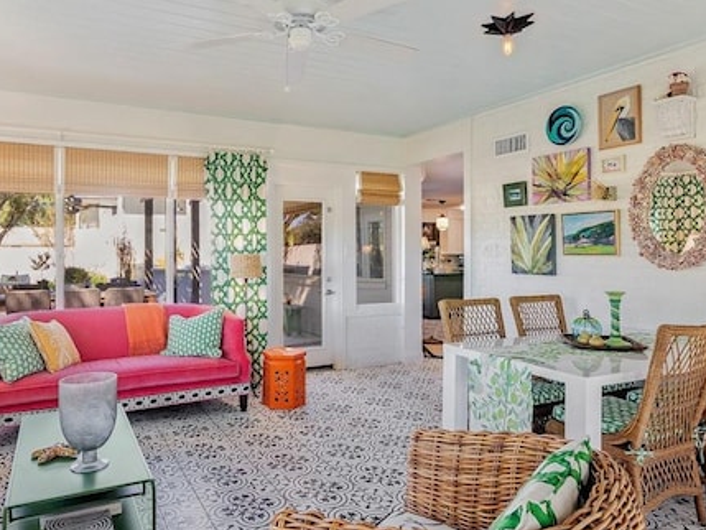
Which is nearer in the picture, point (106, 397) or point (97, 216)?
point (106, 397)

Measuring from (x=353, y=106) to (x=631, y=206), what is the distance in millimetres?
2469

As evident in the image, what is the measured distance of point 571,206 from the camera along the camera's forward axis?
14.5ft

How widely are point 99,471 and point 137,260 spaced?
313cm

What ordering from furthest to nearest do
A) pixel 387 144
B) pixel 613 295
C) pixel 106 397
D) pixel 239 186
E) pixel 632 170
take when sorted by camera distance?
pixel 387 144 → pixel 239 186 → pixel 632 170 → pixel 613 295 → pixel 106 397

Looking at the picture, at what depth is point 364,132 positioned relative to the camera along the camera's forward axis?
19.5ft

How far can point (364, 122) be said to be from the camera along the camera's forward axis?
18.1 ft

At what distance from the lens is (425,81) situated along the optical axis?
4.25 m

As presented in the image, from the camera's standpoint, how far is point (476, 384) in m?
3.00

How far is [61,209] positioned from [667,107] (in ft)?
15.9

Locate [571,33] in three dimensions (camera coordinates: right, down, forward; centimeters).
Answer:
(139, -149, 342)

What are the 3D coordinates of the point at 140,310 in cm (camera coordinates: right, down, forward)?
(-185, 39, 427)

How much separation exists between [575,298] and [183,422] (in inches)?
131

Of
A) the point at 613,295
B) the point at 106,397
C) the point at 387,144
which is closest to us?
the point at 106,397

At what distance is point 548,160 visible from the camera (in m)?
4.58

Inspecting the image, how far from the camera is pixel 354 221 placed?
5.96 meters

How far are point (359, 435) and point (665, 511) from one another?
5.90 ft

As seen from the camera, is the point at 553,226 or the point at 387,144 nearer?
the point at 553,226

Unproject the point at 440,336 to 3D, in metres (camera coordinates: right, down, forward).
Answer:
(1.28, 1.08, 7.91)

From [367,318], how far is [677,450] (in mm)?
3734

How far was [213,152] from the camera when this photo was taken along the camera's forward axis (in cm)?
499

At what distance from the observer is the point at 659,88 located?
384 centimetres

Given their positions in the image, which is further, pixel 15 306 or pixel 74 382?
pixel 15 306
